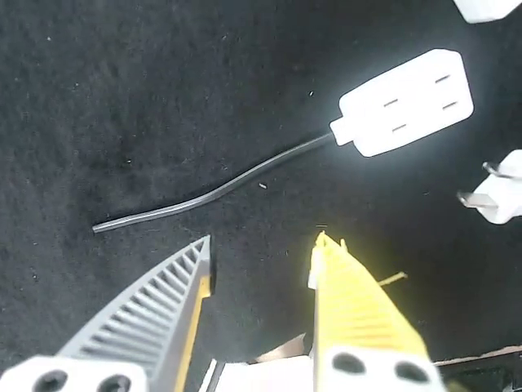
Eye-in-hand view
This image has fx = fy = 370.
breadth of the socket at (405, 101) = 0.032m
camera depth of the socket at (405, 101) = 0.152m
